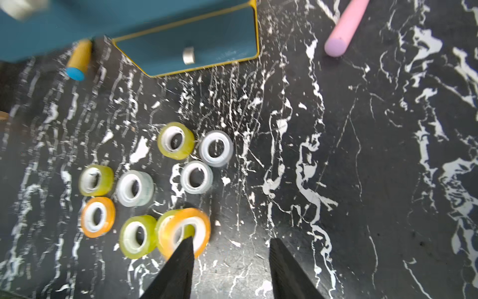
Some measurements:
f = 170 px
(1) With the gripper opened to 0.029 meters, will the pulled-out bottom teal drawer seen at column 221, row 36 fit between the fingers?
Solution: No.
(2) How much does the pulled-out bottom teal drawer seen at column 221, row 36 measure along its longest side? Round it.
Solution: Roughly 0.19 meters.
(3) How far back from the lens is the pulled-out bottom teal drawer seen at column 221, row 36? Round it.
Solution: Roughly 0.21 meters.
